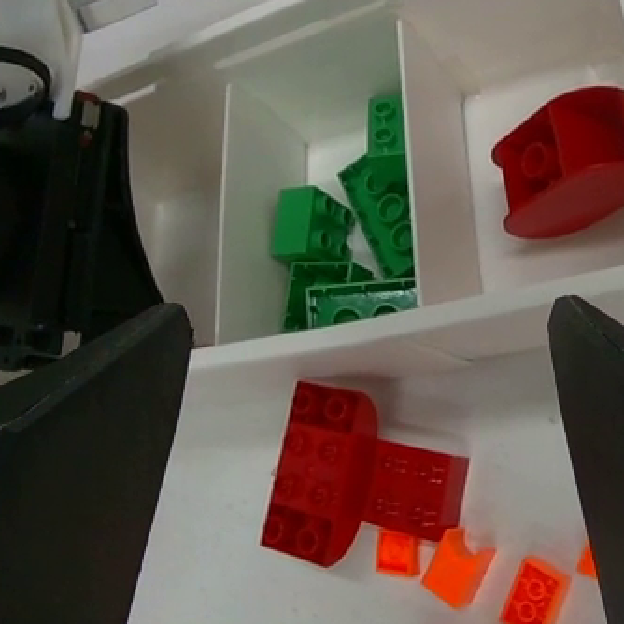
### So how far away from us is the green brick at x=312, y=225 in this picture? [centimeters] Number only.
31.9

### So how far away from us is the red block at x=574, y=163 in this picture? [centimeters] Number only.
25.1

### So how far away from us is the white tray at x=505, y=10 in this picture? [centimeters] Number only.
29.4

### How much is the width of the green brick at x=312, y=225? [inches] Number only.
1.4

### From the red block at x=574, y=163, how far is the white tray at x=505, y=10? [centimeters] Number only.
7.9

